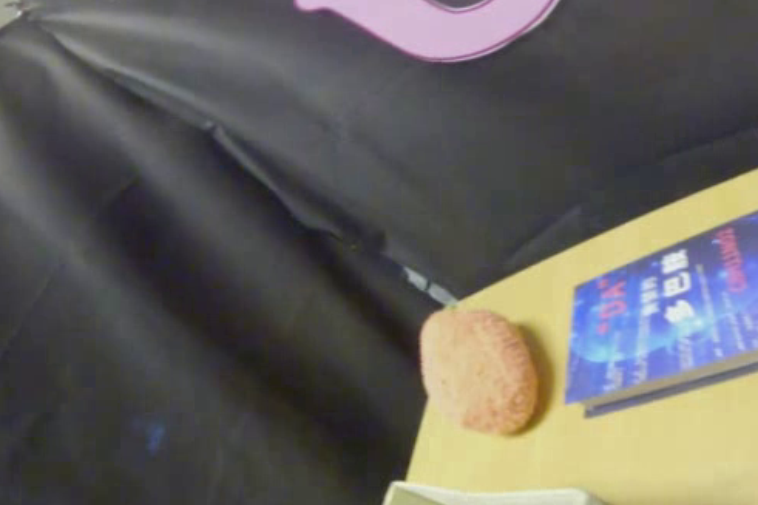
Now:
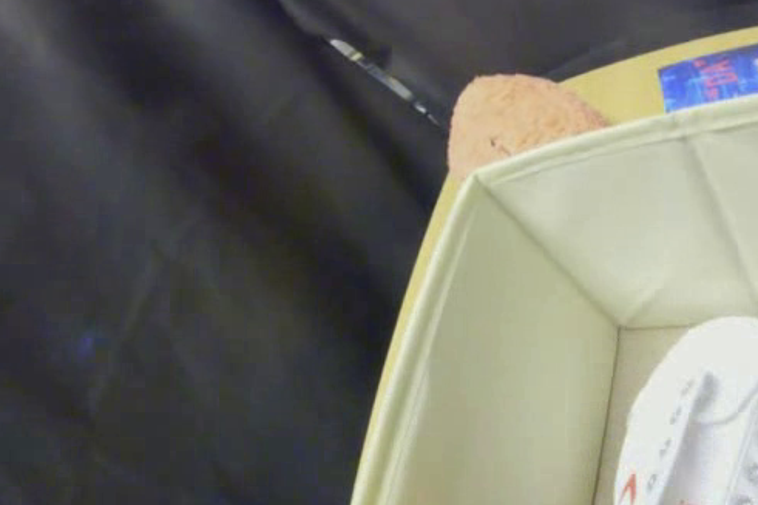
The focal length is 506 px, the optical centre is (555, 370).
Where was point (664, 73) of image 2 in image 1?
[577, 294]
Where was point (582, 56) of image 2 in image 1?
[542, 234]
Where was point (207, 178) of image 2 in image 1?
[250, 377]
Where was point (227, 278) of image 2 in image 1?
[279, 455]
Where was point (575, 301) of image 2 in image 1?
out of view
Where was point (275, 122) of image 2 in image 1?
[297, 321]
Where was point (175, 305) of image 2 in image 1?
[242, 477]
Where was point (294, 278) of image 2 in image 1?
[330, 450]
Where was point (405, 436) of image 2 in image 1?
out of view
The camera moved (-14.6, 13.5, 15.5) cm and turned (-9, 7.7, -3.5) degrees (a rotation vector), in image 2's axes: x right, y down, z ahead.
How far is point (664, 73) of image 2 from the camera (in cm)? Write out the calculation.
Same point in image 1: (577, 294)
Lens distortion: too large to triangulate
Depth: about 39.7 cm
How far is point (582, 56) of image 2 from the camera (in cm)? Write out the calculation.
Same point in image 1: (542, 234)
Lens distortion: too large to triangulate
Depth: about 59.7 cm
